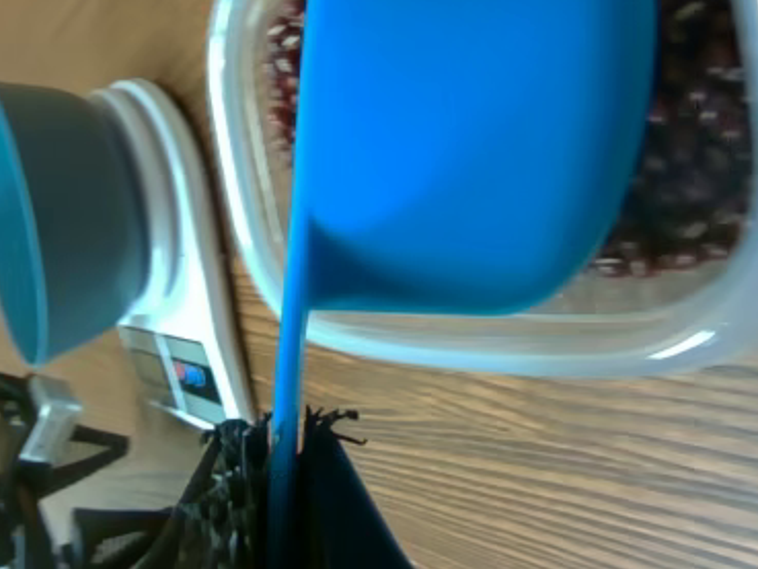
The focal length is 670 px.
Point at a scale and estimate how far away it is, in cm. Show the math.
Position in the image: (179, 321)
Opposite edges: (128, 81), (197, 426)
Apparent size = √((197 − 128)² + (426 − 81)²) = 352 px
Real size ≈ 21.9 cm
Depth = focal length × real size / apparent size = 670 × 21.9 / 352 = 41.7 cm
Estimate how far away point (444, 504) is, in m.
0.265
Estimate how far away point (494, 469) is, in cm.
24.1
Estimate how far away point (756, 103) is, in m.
0.092
